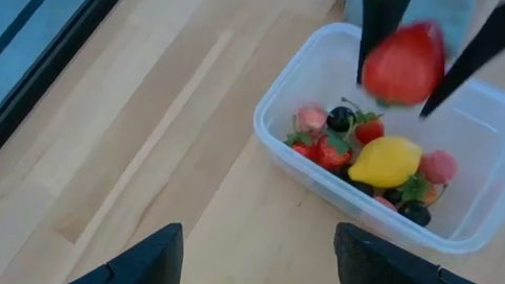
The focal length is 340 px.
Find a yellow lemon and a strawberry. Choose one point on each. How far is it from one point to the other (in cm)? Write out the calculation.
Yellow lemon: pixel (384, 167), depth ~ 27.8 cm
Strawberry: pixel (403, 67), depth ~ 19.4 cm
Gap across the image ~ 6.2 cm
Depth gap = 27.8 - 19.4 = 8.4 cm
Distance = sqrt(gap across the image**2 + depth gap**2) = sqrt(6.2**2 + 8.4**2) = 10.4 cm
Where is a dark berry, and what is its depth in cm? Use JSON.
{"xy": [412, 210], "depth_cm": 28.2}
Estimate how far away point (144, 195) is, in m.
0.34
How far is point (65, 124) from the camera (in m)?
0.37
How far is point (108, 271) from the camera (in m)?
0.07
